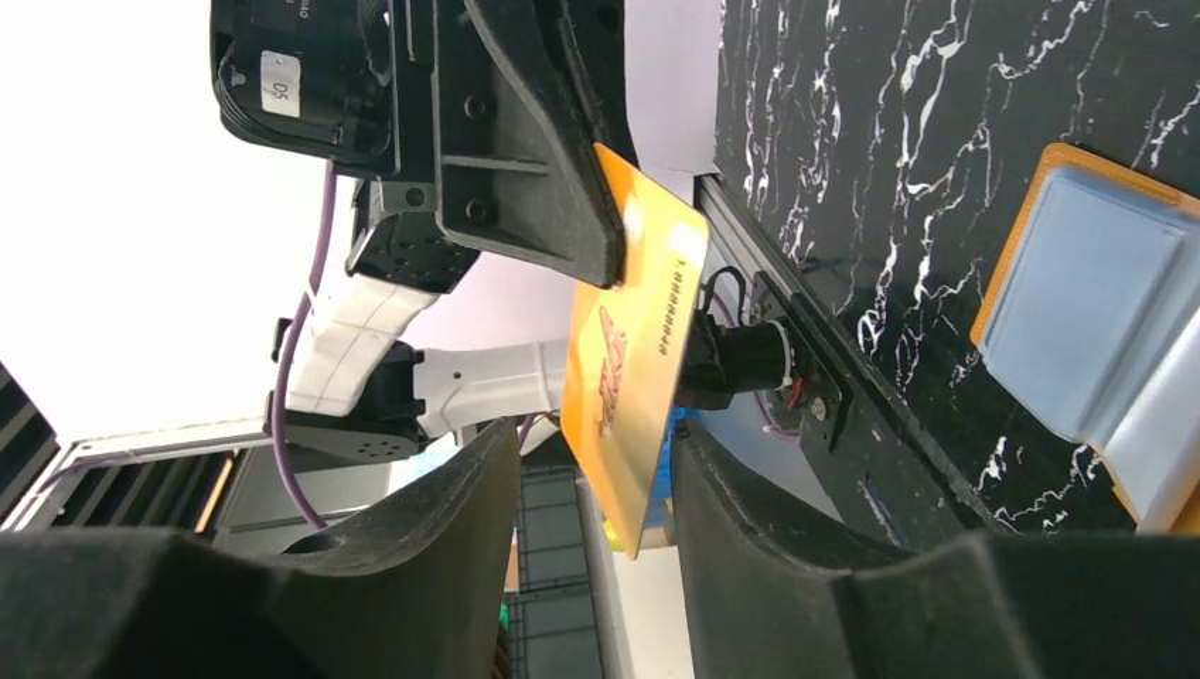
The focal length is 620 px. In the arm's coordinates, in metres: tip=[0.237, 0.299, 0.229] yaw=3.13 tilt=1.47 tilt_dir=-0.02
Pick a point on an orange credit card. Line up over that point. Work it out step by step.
Orange credit card: at (631, 318)
Spot straight below the gripper: (597, 423)
Gap right in the picture ≈ -0.008 m (measured parallel to the ground, though from here the point appears right of the landing spot)
Gap up in the picture ≈ 0.028 m
Picture right, in the arm's axes = (cos(yaw), sin(yaw)) = (cos(3.13), sin(3.13)) = (-1.000, 0.012)
Picture up, in the arm's axes = (-sin(yaw), cos(yaw)) = (-0.012, -1.000)
Move = gap right * picture right + gap up * picture up = -0.008 * (-1.000, 0.012) + 0.028 * (-0.012, -1.000) = (0.008, -0.028) m
Target = tip + move = (0.237, 0.299) + (0.008, -0.028) = (0.245, 0.271) m
Distance to move = sqrt(0.008^2 + (-0.028)^2) = 0.029 m
Lined up to begin with (within 0.02 m)? 0.029 >= 0.02, so no
